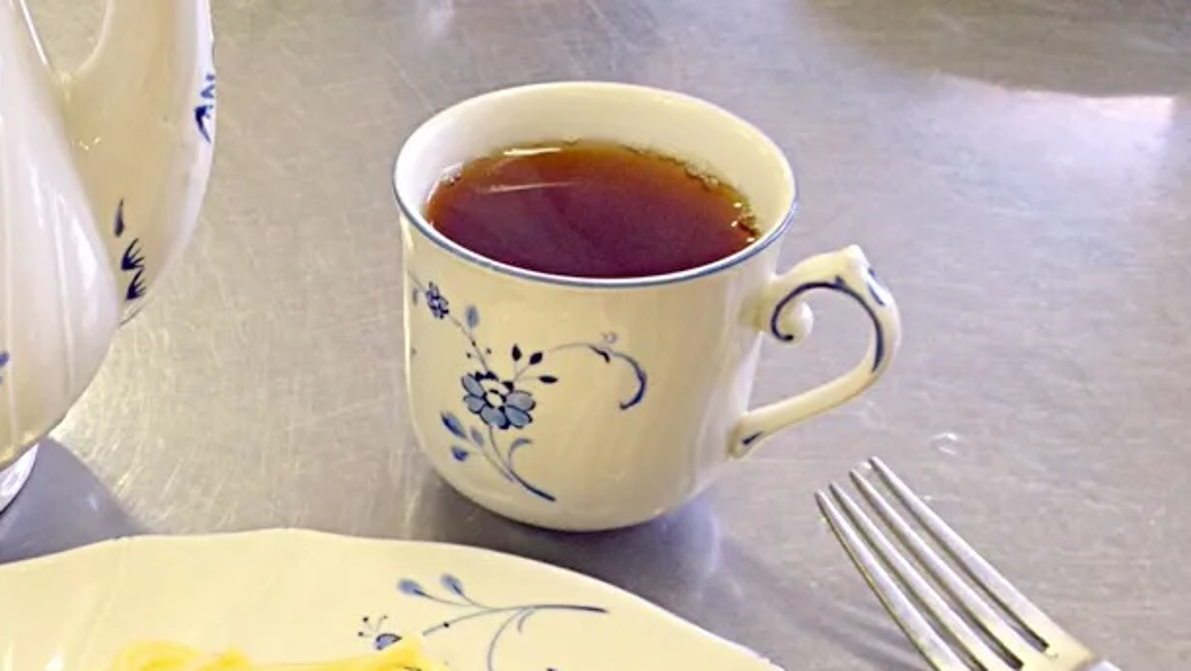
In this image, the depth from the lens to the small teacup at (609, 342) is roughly 27.1 inches.
